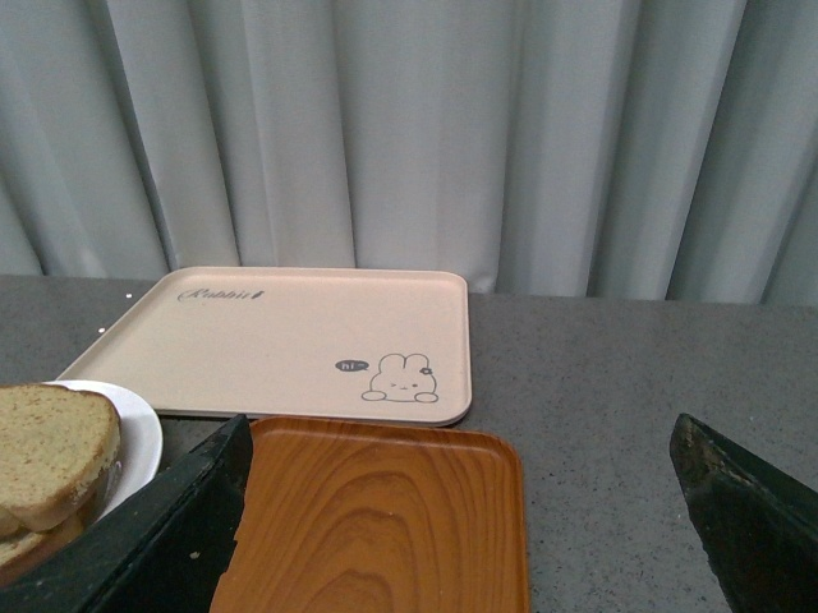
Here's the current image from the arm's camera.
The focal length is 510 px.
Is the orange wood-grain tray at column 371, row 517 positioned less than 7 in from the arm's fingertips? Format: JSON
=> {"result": false}
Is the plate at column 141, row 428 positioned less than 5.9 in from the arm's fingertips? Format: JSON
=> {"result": false}
